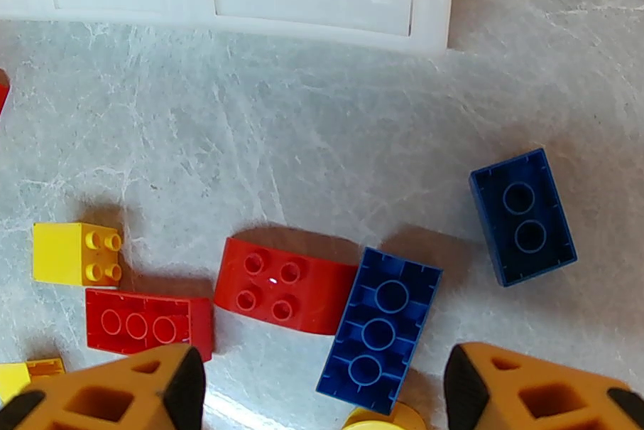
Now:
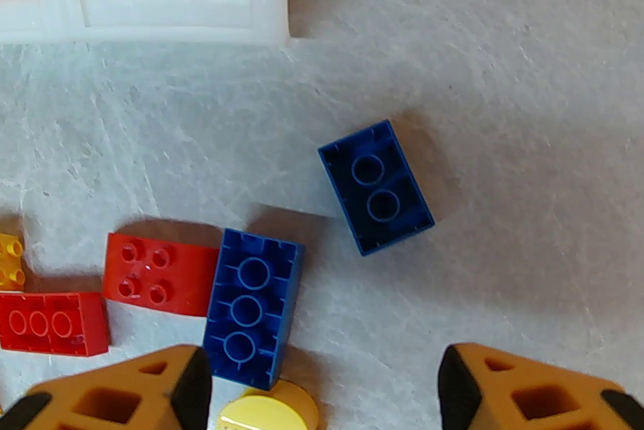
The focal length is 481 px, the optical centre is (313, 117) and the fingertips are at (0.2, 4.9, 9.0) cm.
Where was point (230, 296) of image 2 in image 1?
[363, 318]
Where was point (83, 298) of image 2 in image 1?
[193, 305]
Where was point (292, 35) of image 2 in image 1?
[448, 46]
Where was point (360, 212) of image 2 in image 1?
[507, 241]
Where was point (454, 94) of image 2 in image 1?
[597, 124]
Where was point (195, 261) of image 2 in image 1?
[326, 277]
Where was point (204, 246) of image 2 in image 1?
[337, 262]
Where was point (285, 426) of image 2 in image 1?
out of view
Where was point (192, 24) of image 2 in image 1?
[340, 24]
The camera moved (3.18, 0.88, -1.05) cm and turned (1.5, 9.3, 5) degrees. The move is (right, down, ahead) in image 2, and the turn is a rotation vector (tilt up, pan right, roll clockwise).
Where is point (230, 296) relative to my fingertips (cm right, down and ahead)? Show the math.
In image 1: (363, 318)
Lens distortion: too large to triangulate
Depth ~ 19.0 cm
Right of the camera ~ -3.5 cm
Down from the camera ~ 7.6 cm
From the fingertips = (right, down, depth) - fingertips = (-3.5, 7.6, 19.0) - (0.2, 4.9, 9.0) = (-3.7, 2.7, 10.0) cm
Between the fingers? no
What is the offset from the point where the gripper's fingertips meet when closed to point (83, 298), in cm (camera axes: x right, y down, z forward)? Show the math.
In image 1: (193, 305)
Lens distortion: too large to triangulate
Depth ~ 19.0 cm
Right of the camera ~ -10.7 cm
Down from the camera ~ 8.4 cm
From the fingertips = (right, down, depth) - fingertips = (-10.7, 8.4, 19.0) - (0.2, 4.9, 9.0) = (-10.9, 3.5, 10.0) cm
Between the fingers? no
